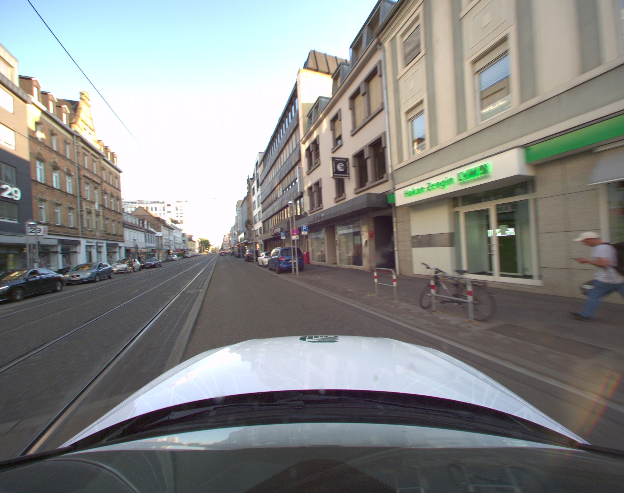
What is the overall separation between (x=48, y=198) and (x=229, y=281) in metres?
25.5

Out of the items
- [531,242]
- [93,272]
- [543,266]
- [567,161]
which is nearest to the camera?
[567,161]

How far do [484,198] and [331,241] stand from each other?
10.6 meters

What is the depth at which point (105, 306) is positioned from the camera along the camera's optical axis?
7.49 meters

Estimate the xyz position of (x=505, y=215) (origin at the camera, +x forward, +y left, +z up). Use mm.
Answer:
(8227, -6853, 1083)

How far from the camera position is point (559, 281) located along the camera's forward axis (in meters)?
5.64

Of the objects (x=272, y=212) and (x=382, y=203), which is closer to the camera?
(x=382, y=203)

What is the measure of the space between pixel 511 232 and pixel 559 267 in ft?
9.02

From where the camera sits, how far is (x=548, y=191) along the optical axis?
5.74 meters

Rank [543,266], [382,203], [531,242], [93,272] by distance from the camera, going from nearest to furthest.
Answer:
1. [543,266]
2. [531,242]
3. [382,203]
4. [93,272]

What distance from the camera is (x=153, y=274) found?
18.7 meters

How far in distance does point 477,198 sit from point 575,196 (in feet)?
12.8

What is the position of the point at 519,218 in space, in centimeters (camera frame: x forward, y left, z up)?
(792, -706, 94)

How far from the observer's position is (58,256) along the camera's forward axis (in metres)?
25.0

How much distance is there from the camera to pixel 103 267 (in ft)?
59.1

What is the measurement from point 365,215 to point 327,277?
4.07 m

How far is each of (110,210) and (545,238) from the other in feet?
162

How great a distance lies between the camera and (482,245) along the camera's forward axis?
30.0ft

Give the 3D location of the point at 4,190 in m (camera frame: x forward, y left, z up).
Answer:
(18.94, 24.15, 4.33)

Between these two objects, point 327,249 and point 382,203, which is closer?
point 382,203

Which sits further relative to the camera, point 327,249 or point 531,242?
point 327,249

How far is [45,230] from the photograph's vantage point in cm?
2114

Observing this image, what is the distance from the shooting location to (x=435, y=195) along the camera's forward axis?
815 centimetres
